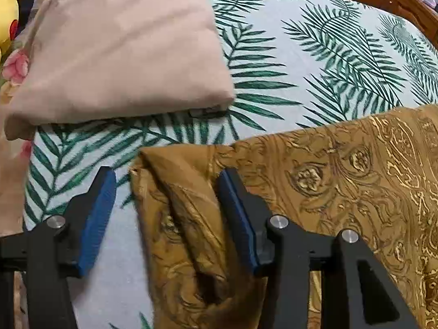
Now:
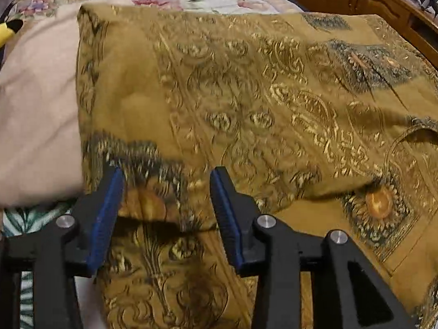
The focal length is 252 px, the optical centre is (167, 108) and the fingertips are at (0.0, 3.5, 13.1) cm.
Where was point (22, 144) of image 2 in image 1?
[75, 53]
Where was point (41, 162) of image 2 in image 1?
[98, 70]
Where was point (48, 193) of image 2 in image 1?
[102, 106]
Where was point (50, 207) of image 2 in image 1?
[99, 127]
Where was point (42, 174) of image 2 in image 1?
[97, 84]
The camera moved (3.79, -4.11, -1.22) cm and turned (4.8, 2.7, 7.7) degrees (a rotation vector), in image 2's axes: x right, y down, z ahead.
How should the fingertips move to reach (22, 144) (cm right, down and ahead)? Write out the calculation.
Match in image 1: (75, 53)
Lens distortion: too large to triangulate
Estimated depth ≈ 16.1 cm
Right of the camera ≈ -10.7 cm
Down from the camera ≈ 2.6 cm
Offset = (right, down, depth) − fingertips = (-10.7, 2.6, 16.1) − (0.0, 3.5, 13.1) = (-10.7, -0.9, 3.0) cm
Would the fingertips close on that exact spot? no
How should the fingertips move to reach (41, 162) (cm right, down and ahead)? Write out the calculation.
Match in image 1: (98, 70)
Lens distortion: too large to triangulate
Estimated depth ≈ 15.3 cm
Right of the camera ≈ -8.6 cm
Down from the camera ≈ 3.6 cm
Offset = (right, down, depth) − fingertips = (-8.6, 3.6, 15.3) − (0.0, 3.5, 13.1) = (-8.6, 0.1, 2.2) cm
Would the fingertips close on that exact spot? no
